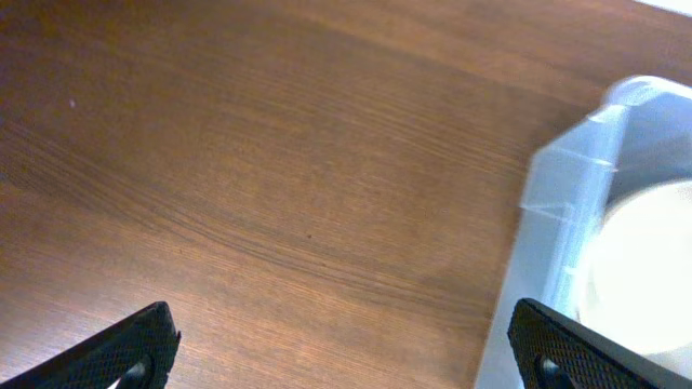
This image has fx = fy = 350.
- jaw tips to the container at x=570, y=192 forward along the tool axis: 17 cm
- the container at x=570, y=192 horizontal offset from tool tip: right 17 cm
